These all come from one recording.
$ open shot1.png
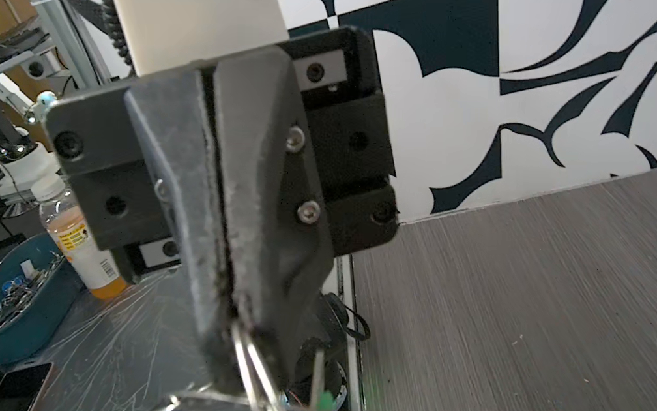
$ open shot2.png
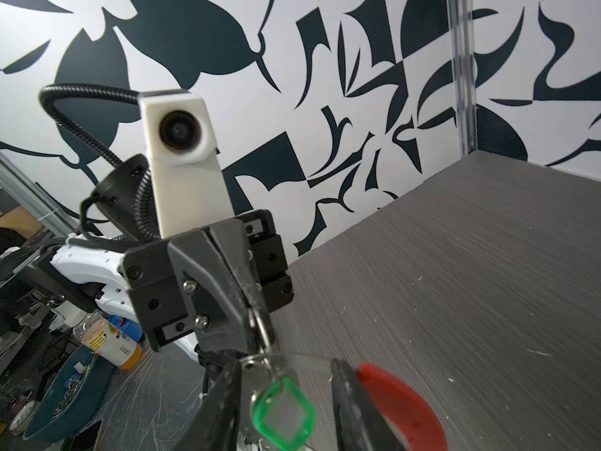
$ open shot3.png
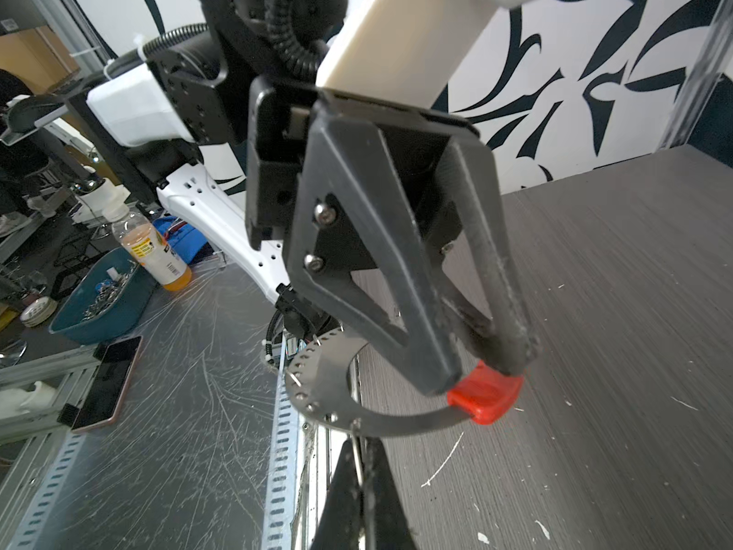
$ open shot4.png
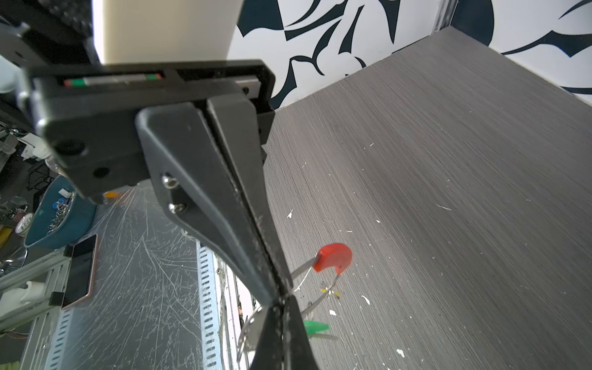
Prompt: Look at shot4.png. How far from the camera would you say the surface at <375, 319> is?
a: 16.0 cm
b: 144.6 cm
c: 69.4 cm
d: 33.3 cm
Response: d

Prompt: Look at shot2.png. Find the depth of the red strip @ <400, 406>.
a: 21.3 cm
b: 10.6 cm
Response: b

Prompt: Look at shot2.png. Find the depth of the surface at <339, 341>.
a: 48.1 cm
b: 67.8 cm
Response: a

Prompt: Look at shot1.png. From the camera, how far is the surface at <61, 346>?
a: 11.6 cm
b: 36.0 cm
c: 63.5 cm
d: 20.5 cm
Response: c

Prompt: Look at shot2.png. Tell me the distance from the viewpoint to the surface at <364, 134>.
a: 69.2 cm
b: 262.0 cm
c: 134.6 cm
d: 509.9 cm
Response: a

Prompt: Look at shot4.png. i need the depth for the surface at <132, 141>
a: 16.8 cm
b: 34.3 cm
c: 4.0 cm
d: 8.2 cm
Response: d

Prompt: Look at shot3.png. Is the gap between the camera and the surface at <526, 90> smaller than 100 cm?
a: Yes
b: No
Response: a

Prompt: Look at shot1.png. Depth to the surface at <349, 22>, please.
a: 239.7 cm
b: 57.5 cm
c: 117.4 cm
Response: b

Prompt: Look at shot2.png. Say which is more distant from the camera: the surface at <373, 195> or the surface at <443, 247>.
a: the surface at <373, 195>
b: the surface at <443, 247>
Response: a

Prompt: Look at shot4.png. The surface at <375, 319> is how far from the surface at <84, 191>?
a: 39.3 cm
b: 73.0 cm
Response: a

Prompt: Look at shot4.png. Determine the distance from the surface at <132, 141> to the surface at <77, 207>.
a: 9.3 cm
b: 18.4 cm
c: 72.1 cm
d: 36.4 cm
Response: c

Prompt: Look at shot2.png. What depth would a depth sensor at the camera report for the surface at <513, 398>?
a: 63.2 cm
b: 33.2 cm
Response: b

